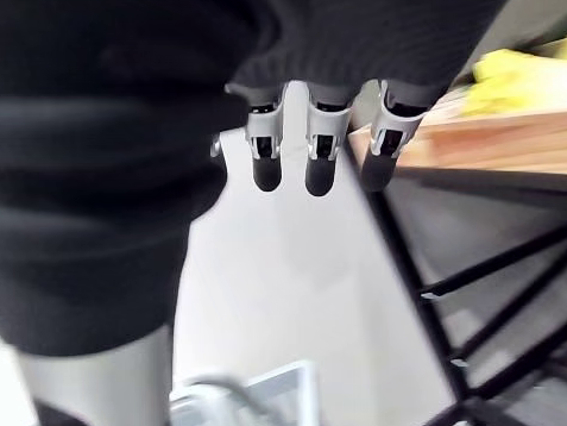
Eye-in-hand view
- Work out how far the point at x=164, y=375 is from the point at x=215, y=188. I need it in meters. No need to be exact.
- 0.05 meters
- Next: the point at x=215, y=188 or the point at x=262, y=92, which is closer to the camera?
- the point at x=215, y=188
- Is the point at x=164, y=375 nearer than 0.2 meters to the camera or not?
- yes
